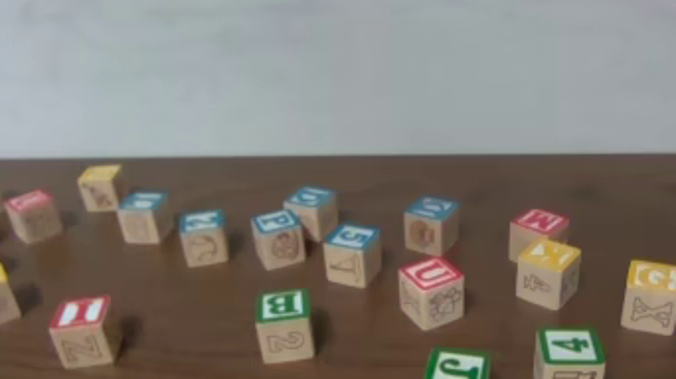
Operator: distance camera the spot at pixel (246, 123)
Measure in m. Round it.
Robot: ~0.65 m
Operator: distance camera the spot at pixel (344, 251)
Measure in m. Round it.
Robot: ~0.42 m
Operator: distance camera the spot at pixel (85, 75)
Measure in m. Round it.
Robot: ~0.66 m
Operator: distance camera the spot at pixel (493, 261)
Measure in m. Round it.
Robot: ~0.45 m
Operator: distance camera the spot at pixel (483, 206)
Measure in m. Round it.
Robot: ~0.52 m
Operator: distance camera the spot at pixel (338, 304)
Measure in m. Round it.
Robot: ~0.42 m
